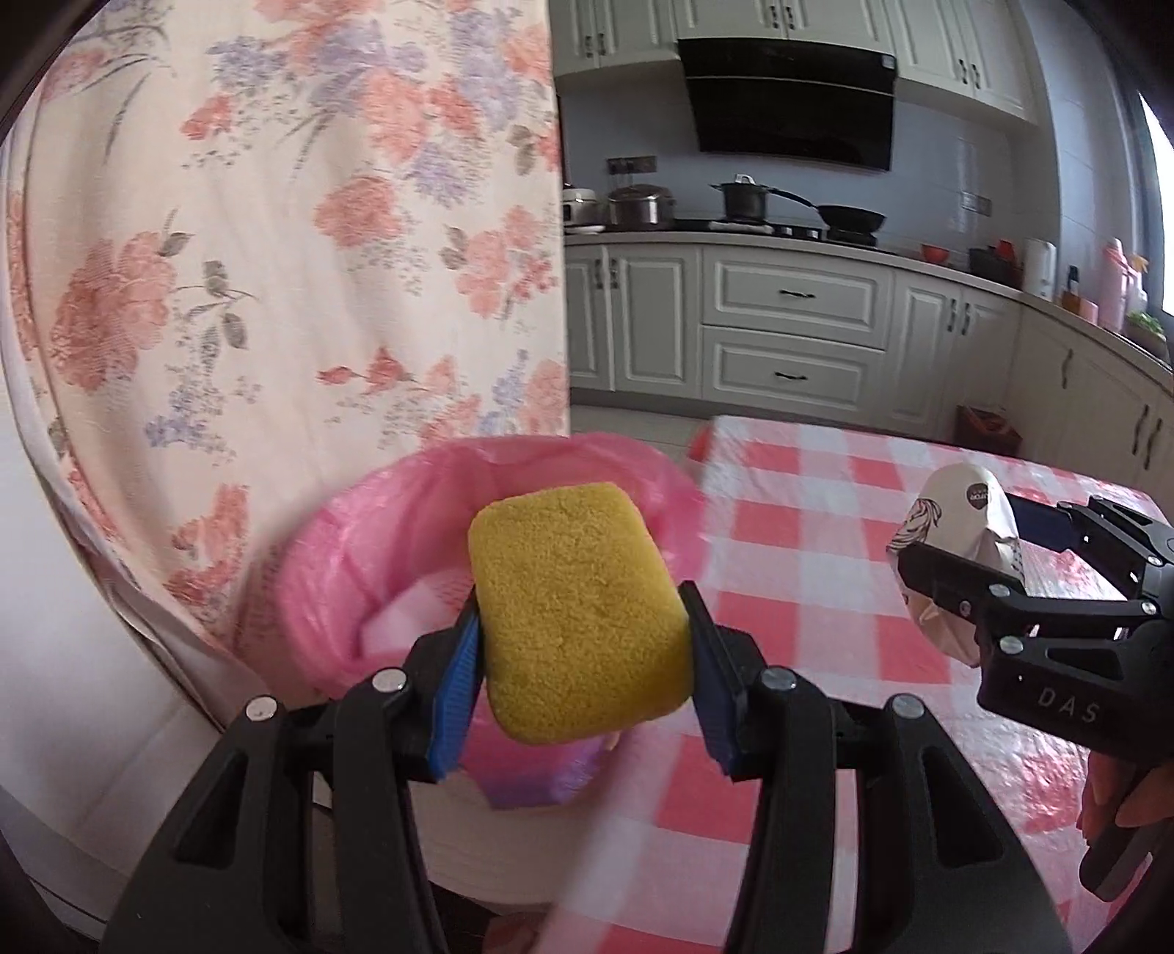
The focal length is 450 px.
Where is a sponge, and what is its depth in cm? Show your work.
Position in the image: (585, 621)
Edges: (483, 625), (680, 599)
Size in the image = √((680 − 483)² + (625 − 599)²) = 199 px
Actual size ≈ 4.7 cm
Distance = focal length × actual size ÷ size in the image = 450 × 4.7 ÷ 199 = 10.6 cm
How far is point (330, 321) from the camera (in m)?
0.327
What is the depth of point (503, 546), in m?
0.116
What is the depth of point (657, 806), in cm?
17.9
